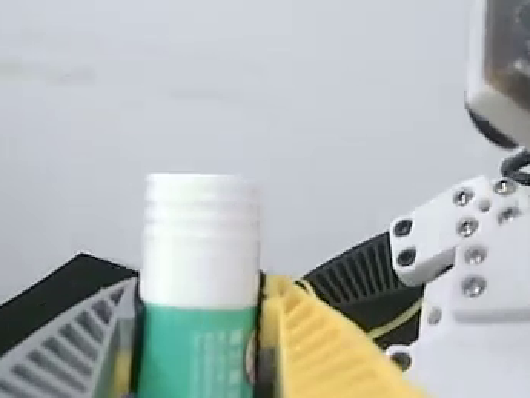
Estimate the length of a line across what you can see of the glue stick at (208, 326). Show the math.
Physical size ≈ 1.8 cm
Endpoints: (143, 324), (253, 329)
Apparent size = √((253 - 143)² + (329 - 324)²) = 110 px
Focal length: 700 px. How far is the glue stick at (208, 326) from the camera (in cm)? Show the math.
Depth = focal length · physical size / apparent size = 700 · 1.8 / 110 = 11.5 cm
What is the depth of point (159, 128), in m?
0.896
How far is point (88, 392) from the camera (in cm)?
8.9
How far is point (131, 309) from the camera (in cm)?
11.0
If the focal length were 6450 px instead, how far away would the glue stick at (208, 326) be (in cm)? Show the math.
Depth = focal length · physical size / apparent size = 6450 · 1.8 / 110 = 105.5 cm
